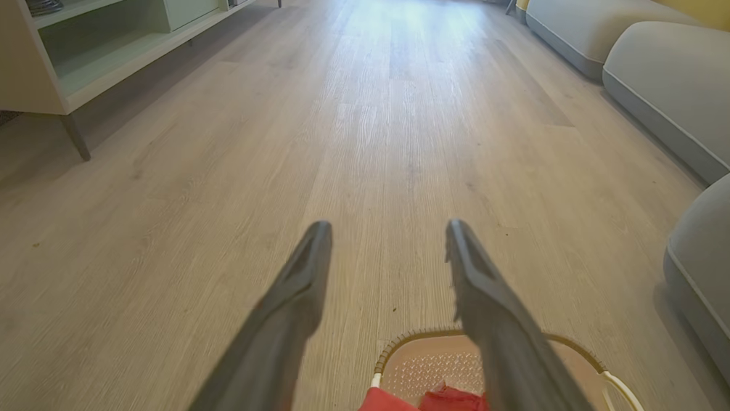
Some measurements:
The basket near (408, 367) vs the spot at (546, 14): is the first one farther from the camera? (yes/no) no
